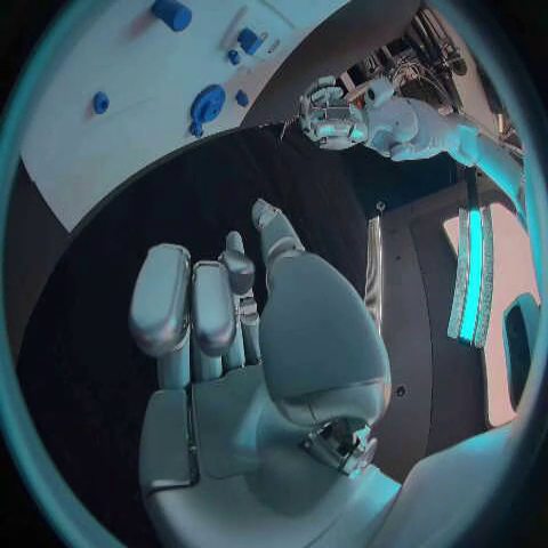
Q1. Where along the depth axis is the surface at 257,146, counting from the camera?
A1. About 0.83 m

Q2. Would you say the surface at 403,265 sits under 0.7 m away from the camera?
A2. No

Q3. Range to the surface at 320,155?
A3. About 1.41 m

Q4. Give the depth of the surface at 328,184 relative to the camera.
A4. About 1.38 m

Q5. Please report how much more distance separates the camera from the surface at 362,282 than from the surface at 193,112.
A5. About 1.41 m

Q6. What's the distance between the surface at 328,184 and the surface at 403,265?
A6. About 1.33 m

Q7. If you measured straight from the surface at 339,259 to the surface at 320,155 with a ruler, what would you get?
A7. About 0.92 m

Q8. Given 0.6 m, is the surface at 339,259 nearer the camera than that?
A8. No

